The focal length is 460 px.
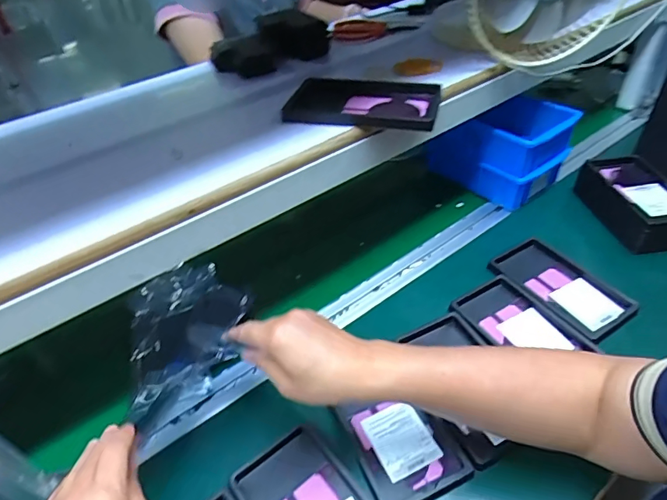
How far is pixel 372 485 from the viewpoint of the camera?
0.423 m

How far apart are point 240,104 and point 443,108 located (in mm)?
237

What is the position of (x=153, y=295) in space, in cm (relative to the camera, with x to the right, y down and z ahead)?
(-23.8, 6.0, 60.5)

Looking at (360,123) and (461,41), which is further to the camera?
(461,41)

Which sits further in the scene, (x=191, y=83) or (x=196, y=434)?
(x=191, y=83)

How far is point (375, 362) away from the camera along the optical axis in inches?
14.70

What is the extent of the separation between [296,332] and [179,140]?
22.8 centimetres

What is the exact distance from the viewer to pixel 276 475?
1.436ft

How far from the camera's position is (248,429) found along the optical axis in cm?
49.8

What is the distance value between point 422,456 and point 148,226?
330 millimetres

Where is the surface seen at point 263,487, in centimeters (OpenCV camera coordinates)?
(-6.6, 22.3, 43.1)

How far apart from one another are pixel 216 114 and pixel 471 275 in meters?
0.393

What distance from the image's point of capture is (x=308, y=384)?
0.365 metres

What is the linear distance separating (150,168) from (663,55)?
95.8 cm

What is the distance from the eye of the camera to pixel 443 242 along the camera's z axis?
679mm

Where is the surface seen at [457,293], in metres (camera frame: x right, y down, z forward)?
(0.170, 0.060, 0.629)

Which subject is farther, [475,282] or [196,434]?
[475,282]

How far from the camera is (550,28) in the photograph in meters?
0.548

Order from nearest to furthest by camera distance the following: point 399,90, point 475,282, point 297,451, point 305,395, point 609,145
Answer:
point 305,395
point 297,451
point 399,90
point 475,282
point 609,145

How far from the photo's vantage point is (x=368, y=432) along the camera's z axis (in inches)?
18.28

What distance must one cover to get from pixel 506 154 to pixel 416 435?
427 millimetres

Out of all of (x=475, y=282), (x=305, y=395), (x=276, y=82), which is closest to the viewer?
(x=305, y=395)

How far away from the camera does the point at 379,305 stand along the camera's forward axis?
60.2cm
